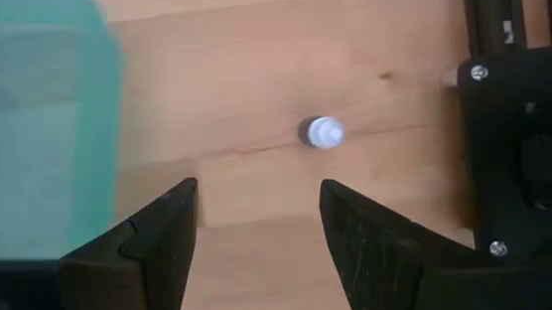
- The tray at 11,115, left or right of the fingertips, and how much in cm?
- Left 15.7 cm.
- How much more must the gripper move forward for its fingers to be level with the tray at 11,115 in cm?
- About 10.7 cm.
